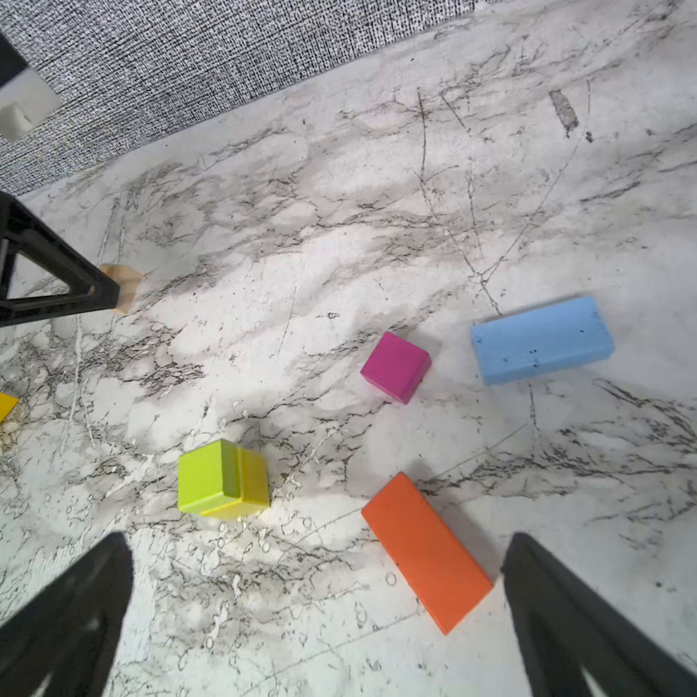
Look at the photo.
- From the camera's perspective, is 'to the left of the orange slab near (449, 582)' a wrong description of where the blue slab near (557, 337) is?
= yes
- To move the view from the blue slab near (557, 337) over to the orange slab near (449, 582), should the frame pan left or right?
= left
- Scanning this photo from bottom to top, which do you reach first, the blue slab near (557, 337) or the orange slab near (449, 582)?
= the orange slab
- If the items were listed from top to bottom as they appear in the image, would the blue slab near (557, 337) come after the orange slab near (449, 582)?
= no
